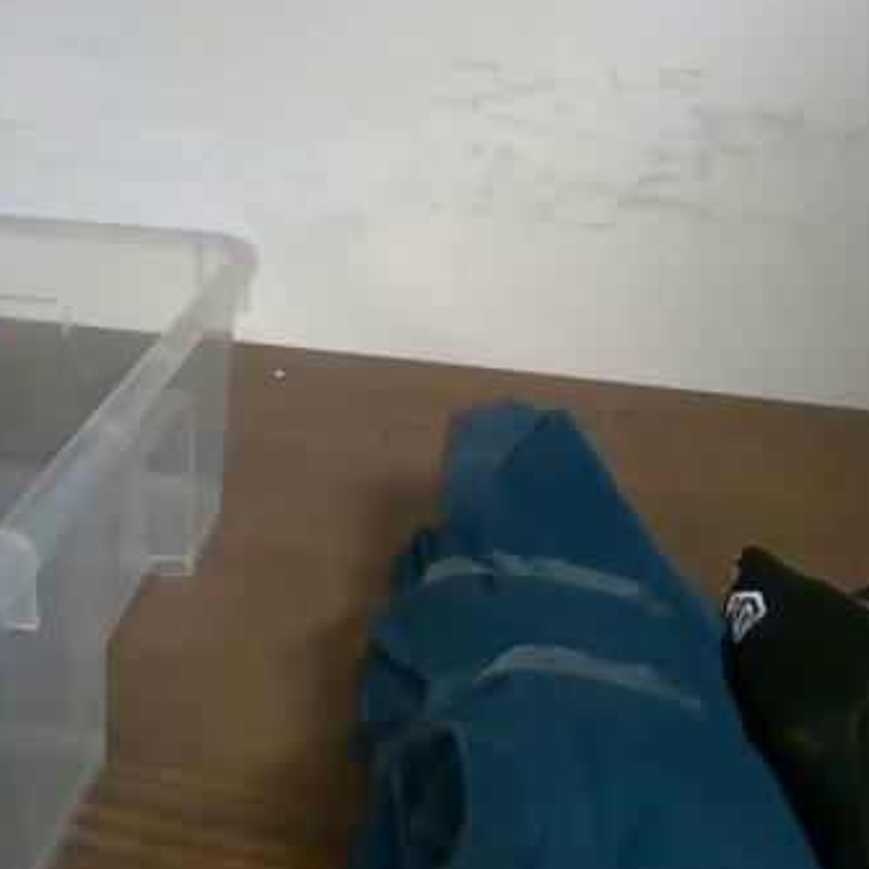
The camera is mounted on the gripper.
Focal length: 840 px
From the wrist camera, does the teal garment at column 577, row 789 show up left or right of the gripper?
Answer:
right
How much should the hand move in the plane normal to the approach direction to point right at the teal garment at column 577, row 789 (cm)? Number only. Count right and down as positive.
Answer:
[5, 9]
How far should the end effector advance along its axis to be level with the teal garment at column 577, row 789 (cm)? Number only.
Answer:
8
